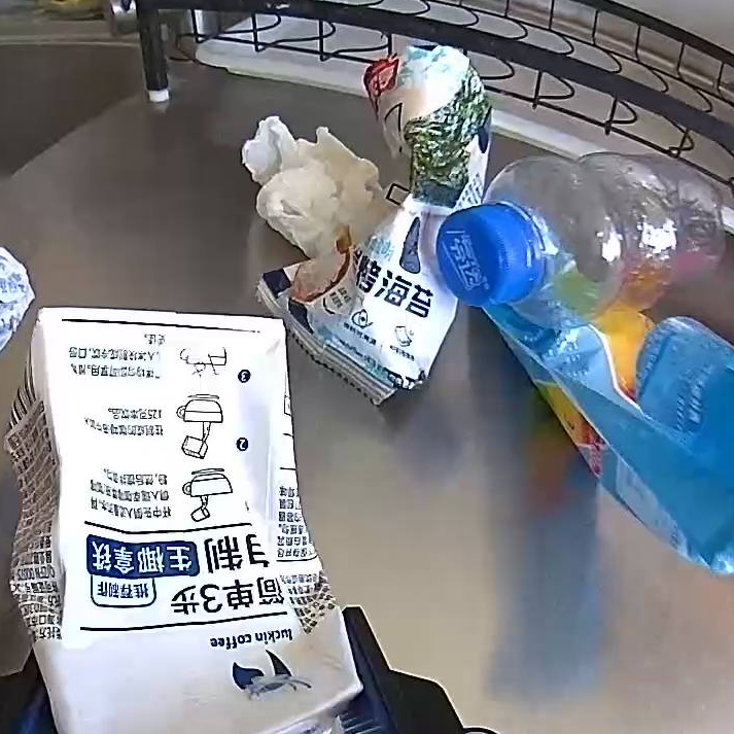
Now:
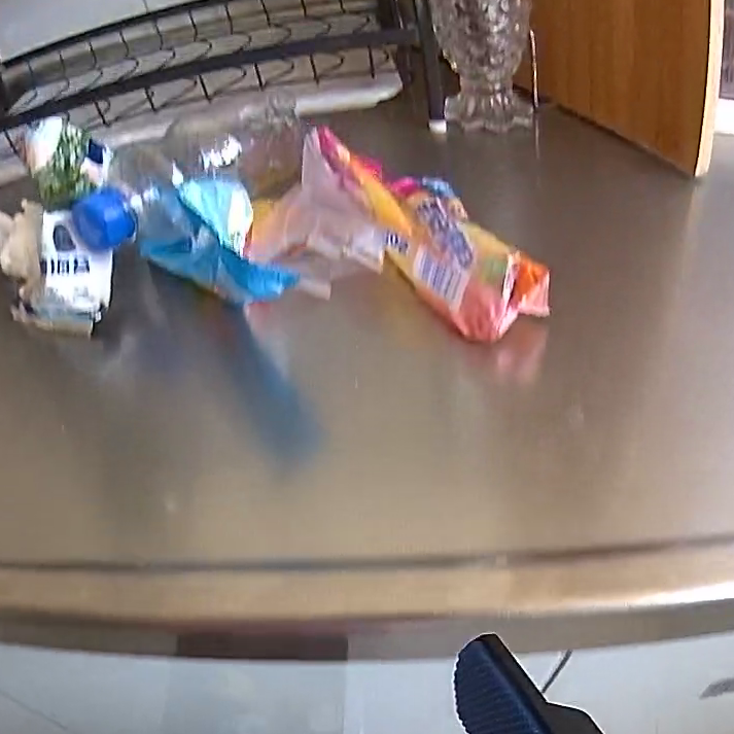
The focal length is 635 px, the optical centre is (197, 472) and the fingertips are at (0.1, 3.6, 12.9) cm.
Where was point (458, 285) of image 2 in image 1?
out of view
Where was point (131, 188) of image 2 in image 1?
[547, 233]
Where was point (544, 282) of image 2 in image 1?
out of view
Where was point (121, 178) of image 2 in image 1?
[524, 201]
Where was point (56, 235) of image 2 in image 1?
[407, 238]
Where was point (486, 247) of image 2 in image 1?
out of view
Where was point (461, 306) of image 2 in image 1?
out of view
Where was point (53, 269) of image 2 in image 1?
[382, 289]
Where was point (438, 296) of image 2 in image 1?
out of view
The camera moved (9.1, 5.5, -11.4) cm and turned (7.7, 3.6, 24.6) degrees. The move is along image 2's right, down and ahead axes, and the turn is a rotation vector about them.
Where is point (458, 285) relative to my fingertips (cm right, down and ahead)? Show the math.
Same point in image 1: out of view, so can't triangulate
Depth by eye ≈ 23.7 cm
Right of the camera ≈ 10.7 cm
Down from the camera ≈ -7.7 cm
Offset = (right, down, depth) − fingertips = (10.7, -7.7, 23.7) − (0.1, 3.6, 12.9) = (10.6, -11.3, 10.8) cm
Between the fingers? no
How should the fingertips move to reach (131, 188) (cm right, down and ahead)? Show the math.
Same point in image 1: (547, 233)
Lens distortion: too large to triangulate
Depth by eye ≈ 28.7 cm
Right of the camera ≈ -3.2 cm
Down from the camera ≈ -13.9 cm
Offset = (right, down, depth) − fingertips = (-3.2, -13.9, 28.7) − (0.1, 3.6, 12.9) = (-3.3, -17.5, 15.8) cm
Between the fingers? no
